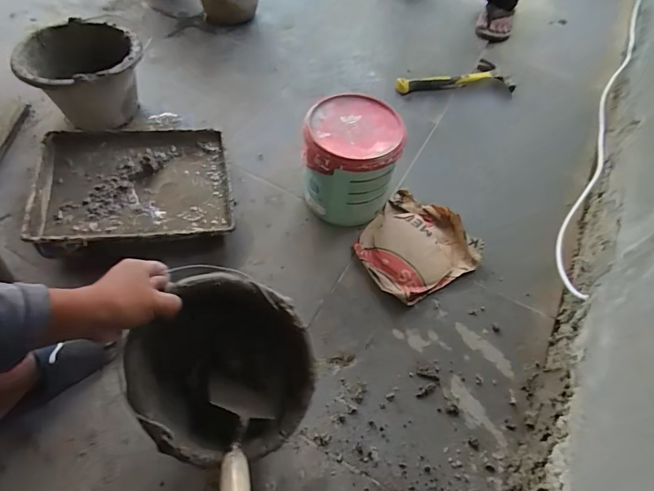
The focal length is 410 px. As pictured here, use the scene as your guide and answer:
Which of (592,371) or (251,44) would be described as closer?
(592,371)

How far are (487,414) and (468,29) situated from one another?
3.803 ft

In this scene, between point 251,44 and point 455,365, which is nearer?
point 455,365

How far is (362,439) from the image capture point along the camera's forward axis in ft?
2.102

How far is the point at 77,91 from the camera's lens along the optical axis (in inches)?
33.17

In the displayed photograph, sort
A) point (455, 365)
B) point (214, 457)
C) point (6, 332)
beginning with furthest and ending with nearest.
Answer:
1. point (455, 365)
2. point (214, 457)
3. point (6, 332)

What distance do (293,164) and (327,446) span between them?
53.3cm

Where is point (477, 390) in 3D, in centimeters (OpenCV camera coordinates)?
(25.2, 24.2, 69.0)

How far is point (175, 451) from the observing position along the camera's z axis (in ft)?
1.591

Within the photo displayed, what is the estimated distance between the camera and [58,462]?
600 millimetres

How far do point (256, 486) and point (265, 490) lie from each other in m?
0.014

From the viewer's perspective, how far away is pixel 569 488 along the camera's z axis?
18.26 inches

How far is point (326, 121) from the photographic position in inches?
29.51

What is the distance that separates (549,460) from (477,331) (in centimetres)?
23.9

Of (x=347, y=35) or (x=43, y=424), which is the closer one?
(x=43, y=424)

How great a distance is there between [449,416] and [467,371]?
0.086 m

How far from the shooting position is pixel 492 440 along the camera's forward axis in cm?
64.6

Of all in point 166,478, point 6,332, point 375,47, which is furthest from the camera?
point 375,47

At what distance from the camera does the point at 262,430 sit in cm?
54.8

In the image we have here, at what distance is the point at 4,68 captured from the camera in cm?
106.3

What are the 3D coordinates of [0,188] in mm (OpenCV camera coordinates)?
(-670, -116, 848)

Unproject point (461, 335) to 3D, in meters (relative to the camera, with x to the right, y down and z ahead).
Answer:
(0.241, 0.162, 0.739)

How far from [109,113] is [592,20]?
1.576 m
